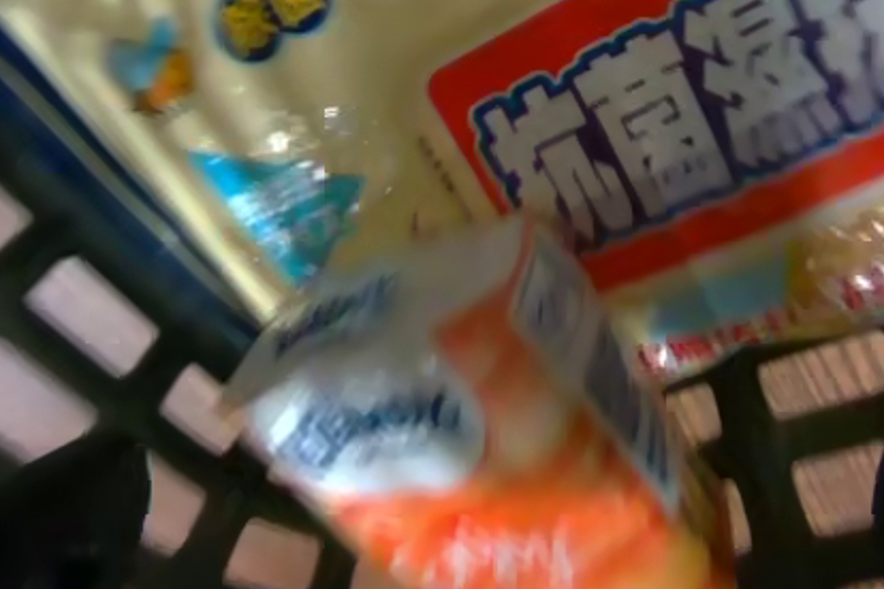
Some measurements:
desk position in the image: no desk in this image
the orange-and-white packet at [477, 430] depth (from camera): 3.2 inches
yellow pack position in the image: [669, 67]
